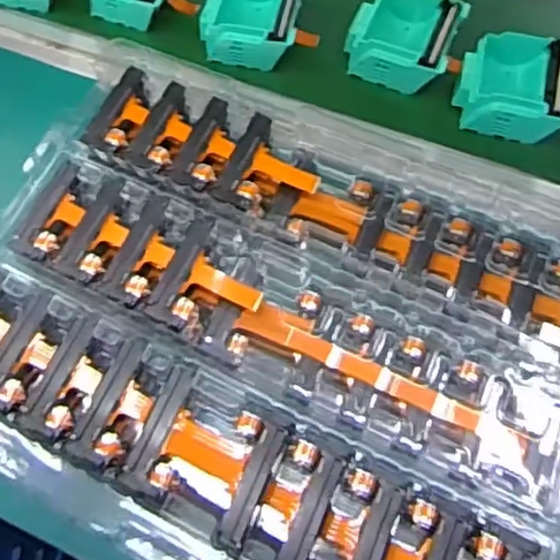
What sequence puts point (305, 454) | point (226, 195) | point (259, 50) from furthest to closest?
point (259, 50)
point (226, 195)
point (305, 454)

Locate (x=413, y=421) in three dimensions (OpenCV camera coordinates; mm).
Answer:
(74, 77, 409)

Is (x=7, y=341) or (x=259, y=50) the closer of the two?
(x=7, y=341)

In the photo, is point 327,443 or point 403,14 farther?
point 403,14

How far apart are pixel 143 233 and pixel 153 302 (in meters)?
0.04

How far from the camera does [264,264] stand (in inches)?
17.48

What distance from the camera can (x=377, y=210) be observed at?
448mm

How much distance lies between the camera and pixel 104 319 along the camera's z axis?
413 mm

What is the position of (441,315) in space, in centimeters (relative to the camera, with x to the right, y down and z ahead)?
(9.6, 1.9, 42.5)

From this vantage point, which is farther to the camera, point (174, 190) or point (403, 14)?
point (403, 14)

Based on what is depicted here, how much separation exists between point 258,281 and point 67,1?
329mm

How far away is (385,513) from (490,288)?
150 mm

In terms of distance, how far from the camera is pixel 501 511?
0.38 m

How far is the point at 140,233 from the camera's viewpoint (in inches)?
16.87

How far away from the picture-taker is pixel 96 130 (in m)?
0.46

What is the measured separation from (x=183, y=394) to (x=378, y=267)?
0.14m

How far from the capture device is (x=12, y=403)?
1.311 ft

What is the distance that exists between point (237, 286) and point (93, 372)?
0.10m

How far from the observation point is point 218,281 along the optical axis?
42.1cm

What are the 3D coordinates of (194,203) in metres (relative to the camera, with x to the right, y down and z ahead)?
(-0.055, -0.049, 0.433)

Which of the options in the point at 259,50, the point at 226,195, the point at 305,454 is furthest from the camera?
the point at 259,50

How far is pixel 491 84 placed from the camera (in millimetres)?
509

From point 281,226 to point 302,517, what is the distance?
169mm
